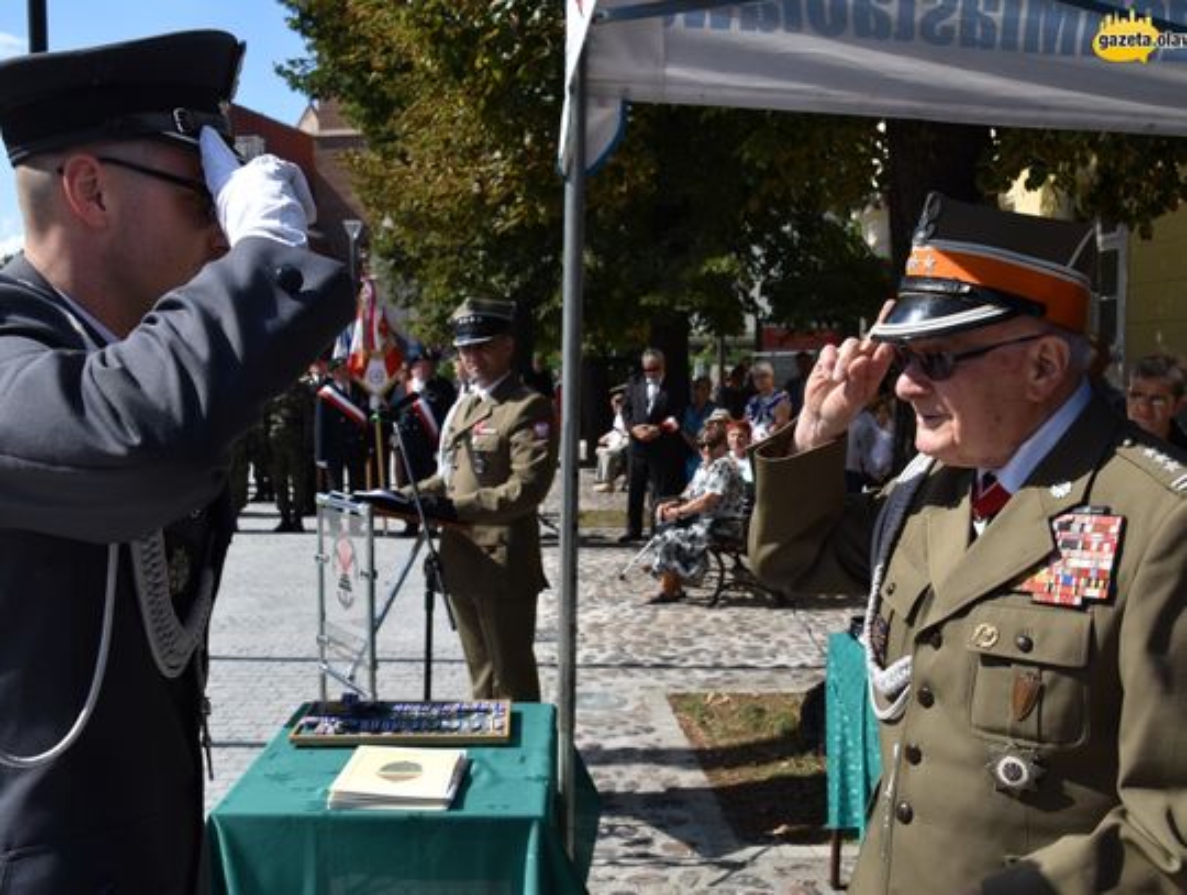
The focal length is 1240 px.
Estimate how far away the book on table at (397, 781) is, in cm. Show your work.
Endpoints: (334, 779), (462, 780)
Real size ≈ 33.2 cm
Size in pixels = √((462 - 334)² + (780 - 779)²) = 128 px
Depth = focal length × real size / size in pixels = 1240 × 33.2 / 128 = 321.6 cm
